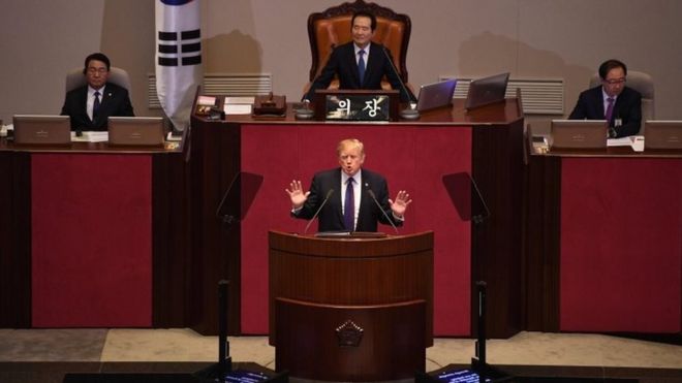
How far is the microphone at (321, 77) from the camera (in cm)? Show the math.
Edge pixels: (340, 46), (308, 101)
Real span across the view: about 42.4 cm
Span in the image = sqrt((340 - 308)^2 + (101 - 46)^2) = 64 px
Focal length: about 3140 px
Distance from the camera = focal length * real span / span in the image = 3140 * 42.4 / 64 = 2080.2 cm
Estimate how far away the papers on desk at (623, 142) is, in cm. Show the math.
Edge pixels: (606, 143), (644, 144)
Real span across the view: about 22.4 cm
Span in the image = sqrt((644 - 606)^2 + (144 - 143)^2) = 38 px
Distance from the camera = focal length * real span / span in the image = 3140 * 22.4 / 38 = 1850.9 cm
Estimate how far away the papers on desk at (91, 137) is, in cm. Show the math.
Edge pixels: (70, 136), (108, 136)
Real span across the view: about 22.8 cm
Span in the image = 108 - 70 = 38 px
Distance from the camera = focal length * real span / span in the image = 3140 * 22.8 / 38 = 1884.0 cm
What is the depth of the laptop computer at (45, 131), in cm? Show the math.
Edge pixels: (13, 129), (70, 130)
Real span across the view: about 32.7 cm
Span in the image = sqrt((70 - 13)^2 + (130 - 129)^2) = 57 px
Distance from the camera = focal length * real span / span in the image = 3140 * 32.7 / 57 = 1801.4 cm
